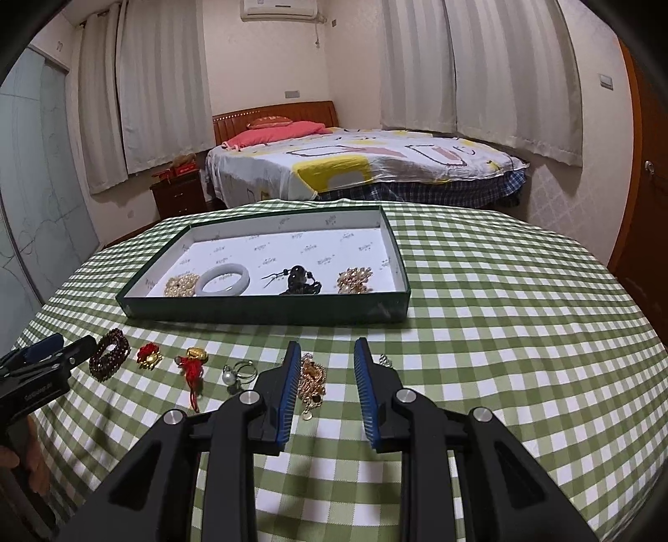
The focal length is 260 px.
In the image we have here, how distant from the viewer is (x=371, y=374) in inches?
3.38

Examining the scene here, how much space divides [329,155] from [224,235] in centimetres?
42.9

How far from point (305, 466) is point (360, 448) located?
3.6cm

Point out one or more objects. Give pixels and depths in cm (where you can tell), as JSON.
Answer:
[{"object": "pale jade bangle", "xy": [223, 278]}, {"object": "red knot charm", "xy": [148, 355], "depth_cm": 19.9}, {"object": "shallow green box", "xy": [267, 311], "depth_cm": 22.0}, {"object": "red-and-gold tassel charm", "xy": [192, 367], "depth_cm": 18.0}, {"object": "black bead string", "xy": [299, 279]}, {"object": "pearl ring", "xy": [238, 373]}]

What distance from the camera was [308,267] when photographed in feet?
1.005

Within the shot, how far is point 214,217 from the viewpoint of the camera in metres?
0.508

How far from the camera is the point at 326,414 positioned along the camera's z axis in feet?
0.518

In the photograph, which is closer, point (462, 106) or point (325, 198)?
point (325, 198)

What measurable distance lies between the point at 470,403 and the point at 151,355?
277 millimetres

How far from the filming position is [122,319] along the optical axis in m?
0.256

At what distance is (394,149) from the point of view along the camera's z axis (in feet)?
2.644

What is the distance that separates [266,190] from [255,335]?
0.642m

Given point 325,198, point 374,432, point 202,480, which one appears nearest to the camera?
point 374,432

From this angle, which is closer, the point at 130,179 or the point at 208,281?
the point at 208,281

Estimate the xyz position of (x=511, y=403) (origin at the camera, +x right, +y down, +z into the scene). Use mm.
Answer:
(135, 86, 135)

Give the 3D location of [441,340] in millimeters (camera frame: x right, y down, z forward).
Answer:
(97, 46, 199)

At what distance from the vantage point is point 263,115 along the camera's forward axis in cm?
214.2

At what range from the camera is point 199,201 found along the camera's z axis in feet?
6.530
